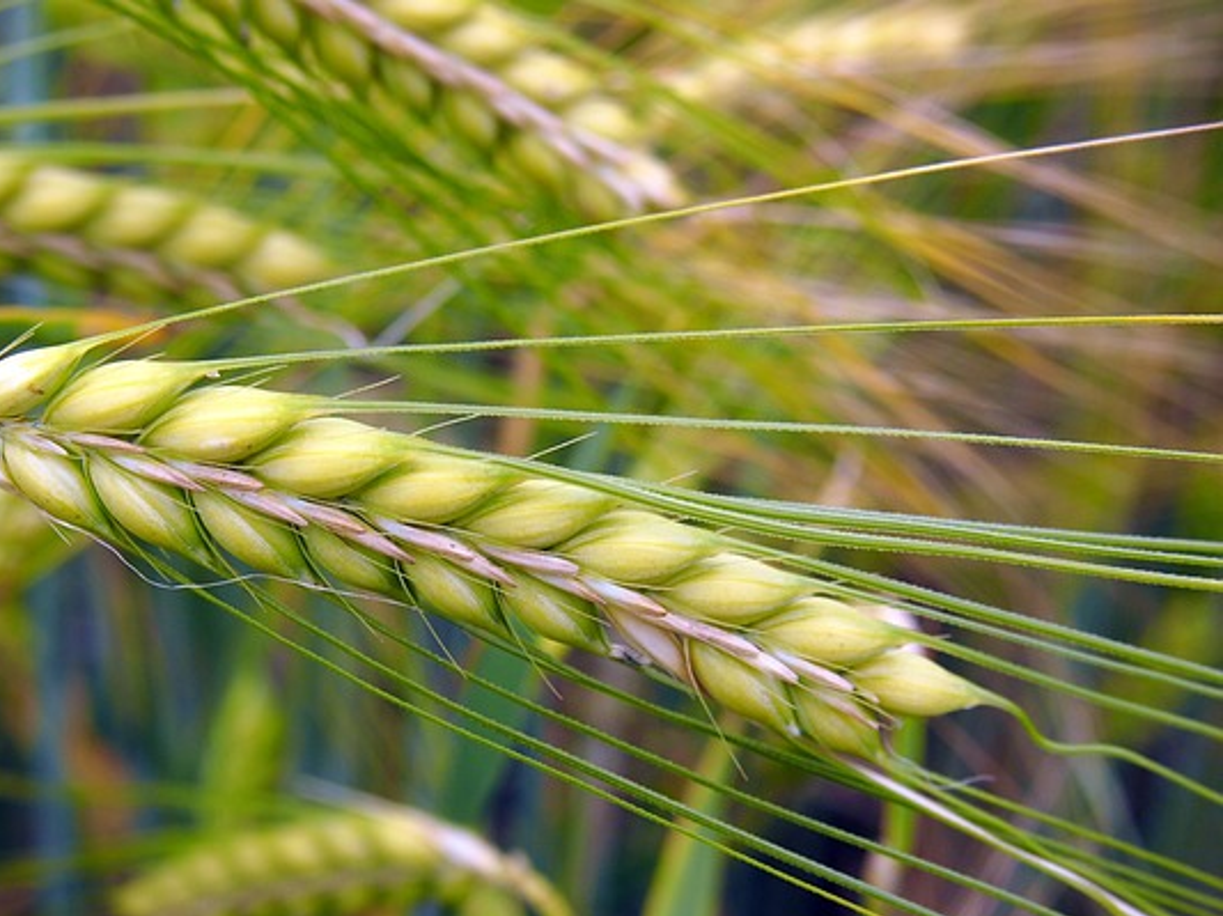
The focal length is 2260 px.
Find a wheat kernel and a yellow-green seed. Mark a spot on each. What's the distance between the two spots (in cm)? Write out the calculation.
Wheat kernel: pixel (223, 423), depth ≈ 13.3 cm
Yellow-green seed: pixel (120, 396), depth ≈ 13.3 cm
Gap across the image ≈ 0.6 cm
Depth gap = 13.3 − 13.3 = 0.0 cm
Distance = √(gap across the image² + depth gap²) = √(0.6² + 0.0²) = 0.6 cm
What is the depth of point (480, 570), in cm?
13.4
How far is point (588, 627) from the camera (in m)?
0.137
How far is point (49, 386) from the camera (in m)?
0.133
